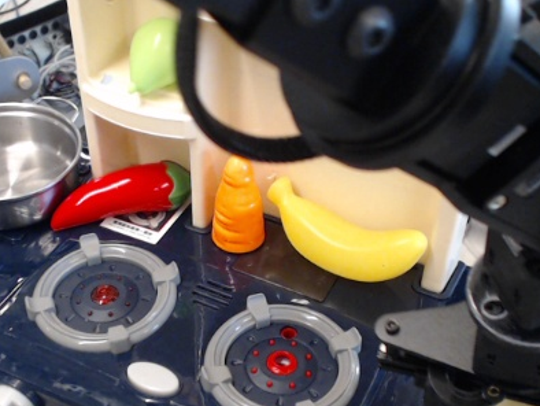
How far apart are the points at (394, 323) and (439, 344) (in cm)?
1.9
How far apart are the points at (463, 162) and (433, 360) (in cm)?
13.9
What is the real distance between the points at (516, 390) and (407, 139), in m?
0.172
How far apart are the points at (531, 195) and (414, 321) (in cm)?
13.0
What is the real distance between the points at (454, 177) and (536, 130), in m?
0.019
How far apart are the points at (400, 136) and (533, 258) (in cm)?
9.7
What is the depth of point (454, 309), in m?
0.312
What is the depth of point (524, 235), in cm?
20.0
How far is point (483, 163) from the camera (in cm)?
18.5
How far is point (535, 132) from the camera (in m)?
0.177
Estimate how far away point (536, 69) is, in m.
0.164
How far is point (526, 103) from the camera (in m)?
0.169
